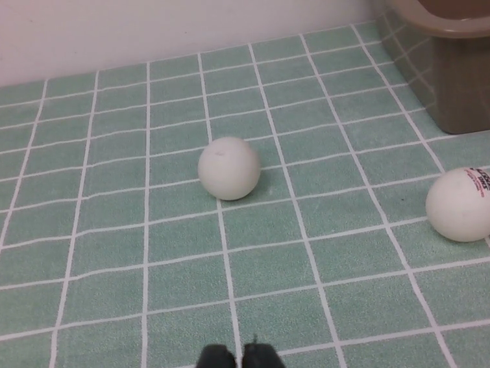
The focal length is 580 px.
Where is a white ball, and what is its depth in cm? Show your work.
Pixel: (465, 196)
Opposite edges: (466, 168), (466, 241)
Span in the image = 241 - 168 = 73 px
True span ≈ 3.9 cm
Distance from the camera = focal length * true span / span in the image = 580 * 3.9 / 73 = 31.0 cm
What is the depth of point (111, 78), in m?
0.543
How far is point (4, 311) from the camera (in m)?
0.335
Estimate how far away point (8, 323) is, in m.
0.328
